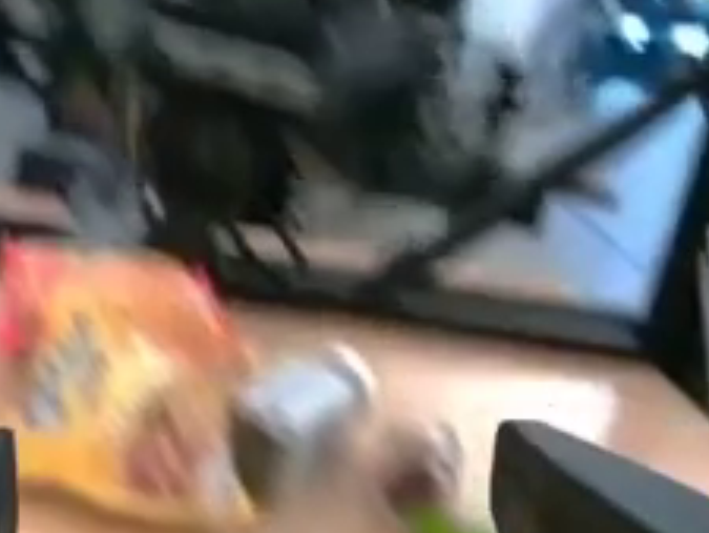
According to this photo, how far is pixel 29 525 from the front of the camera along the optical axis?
0.420 m

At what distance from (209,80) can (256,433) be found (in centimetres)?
20.2

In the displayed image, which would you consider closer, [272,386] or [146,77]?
[146,77]

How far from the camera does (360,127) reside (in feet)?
1.054

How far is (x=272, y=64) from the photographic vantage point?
0.337 metres

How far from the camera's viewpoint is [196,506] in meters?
0.441

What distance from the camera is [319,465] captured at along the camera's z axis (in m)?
0.522

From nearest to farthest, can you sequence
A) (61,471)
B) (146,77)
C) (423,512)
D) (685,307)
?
(146,77)
(61,471)
(423,512)
(685,307)

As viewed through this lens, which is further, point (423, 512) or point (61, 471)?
point (423, 512)

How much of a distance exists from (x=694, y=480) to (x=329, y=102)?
0.417m

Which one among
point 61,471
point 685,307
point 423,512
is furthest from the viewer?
point 685,307

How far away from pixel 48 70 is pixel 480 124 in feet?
0.477

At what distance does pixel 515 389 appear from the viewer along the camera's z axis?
0.696 metres

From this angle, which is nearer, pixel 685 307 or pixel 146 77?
pixel 146 77

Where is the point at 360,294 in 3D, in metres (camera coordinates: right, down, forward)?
(0.001, 0.020, 0.741)

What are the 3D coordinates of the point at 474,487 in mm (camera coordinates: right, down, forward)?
(60, 116, 555)

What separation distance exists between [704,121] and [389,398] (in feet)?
0.985

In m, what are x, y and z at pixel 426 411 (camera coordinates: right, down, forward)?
(0.040, 0.087, 0.630)

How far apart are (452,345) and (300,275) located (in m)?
0.117

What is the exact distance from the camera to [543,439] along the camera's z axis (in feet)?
0.335

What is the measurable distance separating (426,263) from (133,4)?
443mm

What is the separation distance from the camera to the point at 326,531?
48.1cm

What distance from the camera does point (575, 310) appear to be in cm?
83.8
